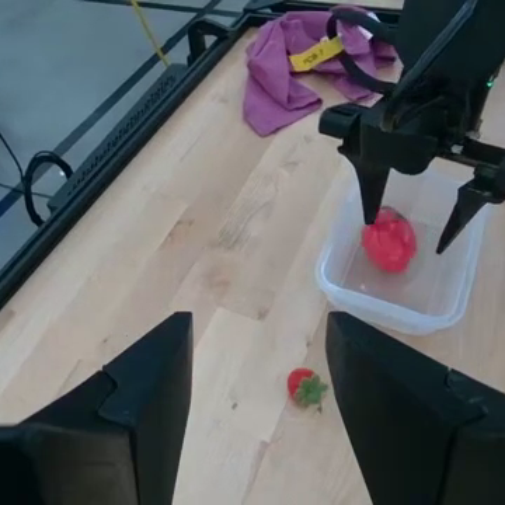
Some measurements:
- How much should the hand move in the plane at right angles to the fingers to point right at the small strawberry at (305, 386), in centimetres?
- Approximately 5.5 centimetres to the right and 16.6 centimetres down.
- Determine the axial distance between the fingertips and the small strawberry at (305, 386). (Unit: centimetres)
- 20.9 centimetres along the approach axis.
